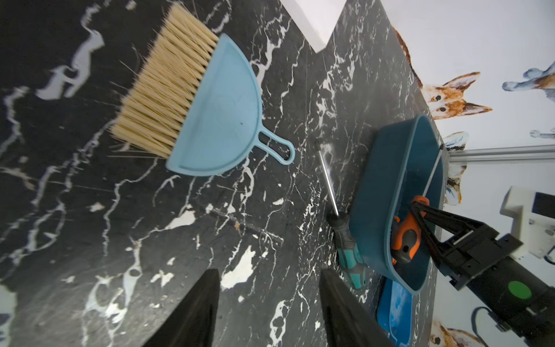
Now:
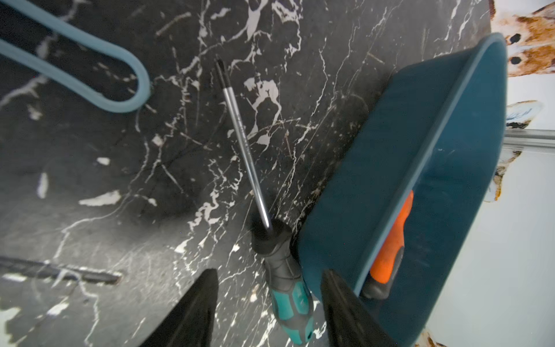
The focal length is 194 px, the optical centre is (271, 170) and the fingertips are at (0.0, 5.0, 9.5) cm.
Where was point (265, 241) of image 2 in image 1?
[337, 221]
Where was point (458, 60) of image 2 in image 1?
[407, 125]
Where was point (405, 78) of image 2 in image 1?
[384, 134]
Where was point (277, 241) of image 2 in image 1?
[344, 220]
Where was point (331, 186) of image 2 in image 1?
[358, 194]
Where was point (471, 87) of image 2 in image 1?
[416, 138]
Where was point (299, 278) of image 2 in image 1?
[356, 242]
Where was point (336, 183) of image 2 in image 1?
[360, 192]
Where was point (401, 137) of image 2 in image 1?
[390, 163]
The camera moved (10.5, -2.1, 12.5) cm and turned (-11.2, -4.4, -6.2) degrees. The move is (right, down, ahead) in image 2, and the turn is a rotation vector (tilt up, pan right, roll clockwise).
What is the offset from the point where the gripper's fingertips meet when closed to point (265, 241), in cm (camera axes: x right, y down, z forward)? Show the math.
Match in image 1: (337, 221)
Lens distortion: small
With the camera's turn undone = (337, 221) rotated by (11.2, 4.4, 6.2) degrees = (348, 190)
Parallax in x = 348 - 265 = 83 px
Pixels from centre = 348 - 271 = 77 px
Depth = (focal length · move right - pixels from centre · move ahead) / parallax = (194 · 10.5 - 77 · 12.5) / 83 = (2037 - 962.5) / 83 = 1074.5 / 83 = 12.9 cm
Right of the camera ≈ -0.4 cm
Down from the camera ≈ 4.5 cm
From the fingertips = (right, down, depth) - fingertips = (-0.4, 4.5, 12.9) - (0.0, 5.0, 9.5) = (-0.4, -0.5, 3.4) cm
Between the fingers? no
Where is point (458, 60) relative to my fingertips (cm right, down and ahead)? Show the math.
Match in image 1: (407, 125)
Lens distortion: small
With the camera's turn undone = (407, 125) rotated by (11.2, 4.4, 6.2) degrees = (447, 97)
Parallax in y = 97 - 60 = 37 px
Pixels from centre = 97 - 170 = -73 px
Depth = (focal length · move down - pixels from centre · move ahead) / parallax = (194 · (-2.1) - (-73) · 12.5) / 37 = (-407.4 - (-912.5)) / 37 = 505.1 / 37 = 13.7 cm
Right of the camera ≈ 13.3 cm
Down from the camera ≈ -7.3 cm
From the fingertips = (right, down, depth) - fingertips = (13.3, -7.3, 13.7) - (0.0, 5.0, 9.5) = (13.3, -12.3, 4.2) cm
Between the fingers? no
